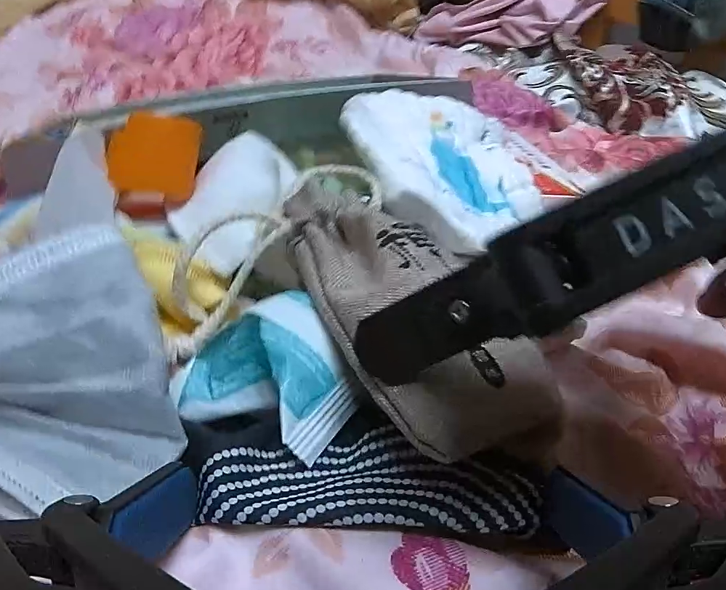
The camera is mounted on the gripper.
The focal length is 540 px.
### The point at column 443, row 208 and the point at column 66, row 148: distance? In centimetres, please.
20.2 centimetres.

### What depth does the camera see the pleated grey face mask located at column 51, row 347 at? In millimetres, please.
155 millimetres.

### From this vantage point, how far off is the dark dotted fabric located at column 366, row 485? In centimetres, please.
14.3 centimetres.

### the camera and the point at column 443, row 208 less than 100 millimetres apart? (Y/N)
N.

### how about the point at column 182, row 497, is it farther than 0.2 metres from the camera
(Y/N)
N.

